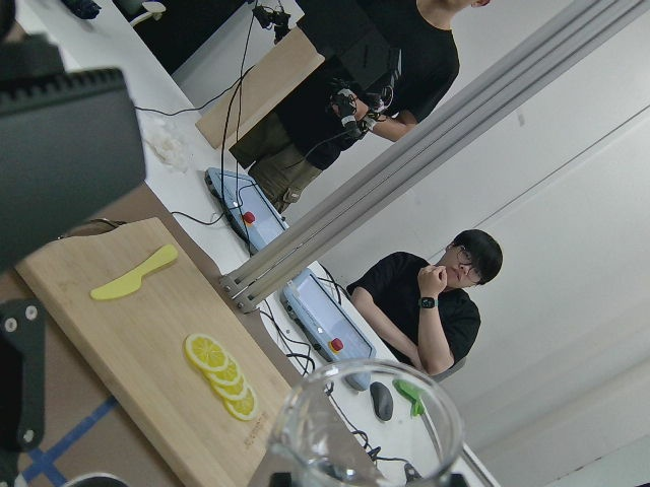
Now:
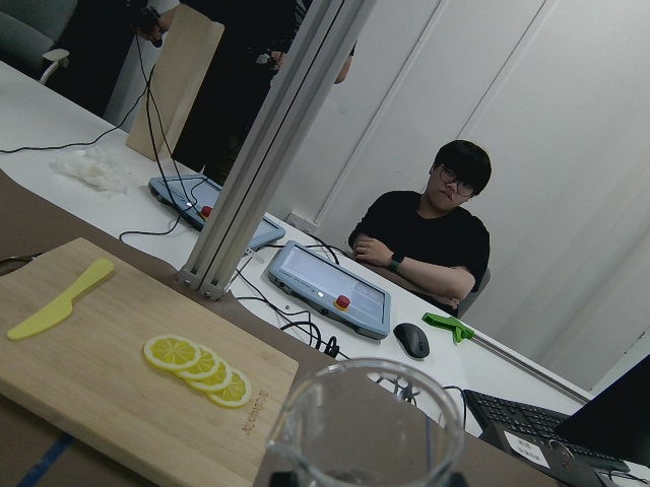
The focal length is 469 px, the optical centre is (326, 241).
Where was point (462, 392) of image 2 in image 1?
[406, 464]
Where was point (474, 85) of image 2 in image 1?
[514, 183]
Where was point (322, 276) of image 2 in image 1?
[325, 312]
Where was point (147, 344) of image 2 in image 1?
[189, 338]
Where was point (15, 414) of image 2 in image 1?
[79, 366]
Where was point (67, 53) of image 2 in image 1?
[164, 9]
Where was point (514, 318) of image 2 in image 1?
[468, 405]
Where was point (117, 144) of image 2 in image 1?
[189, 122]
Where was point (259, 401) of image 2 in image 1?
[261, 421]
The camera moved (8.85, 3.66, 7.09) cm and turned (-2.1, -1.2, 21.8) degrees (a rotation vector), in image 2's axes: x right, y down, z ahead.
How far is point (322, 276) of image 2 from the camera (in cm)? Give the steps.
Same point in image 1: (325, 312)
Lens distortion: small
Without the rotation = (325, 312) rotated by (2.1, 1.2, -21.8) degrees = (358, 288)
Parallax in x = 358 − 322 = 36 px
Pixels from centre = 358 − 326 = 32 px
Depth = (focal length × move right − pixels from centre × move ahead) ÷ parallax = (469 × 8.85 − 32 × 7.09) ÷ 36 = (4150.65 − 226.88) ÷ 36 = 3923.77 ÷ 36 = 109.0 cm
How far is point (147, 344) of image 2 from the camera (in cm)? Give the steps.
Same point in image 1: (189, 338)
Lens distortion: small
Without the rotation = (189, 338) rotated by (2.1, 1.2, -21.8) degrees = (242, 362)
Parallax in x = 242 − 147 = 95 px
Pixels from centre = 242 − 326 = -84 px
Depth = (focal length × move right − pixels from centre × move ahead) ÷ parallax = (469 × 8.85 − (-84) × 7.09) ÷ 95 = (4150.65 − (-595.56)) ÷ 95 = 4746.21 ÷ 95 = 50.0 cm
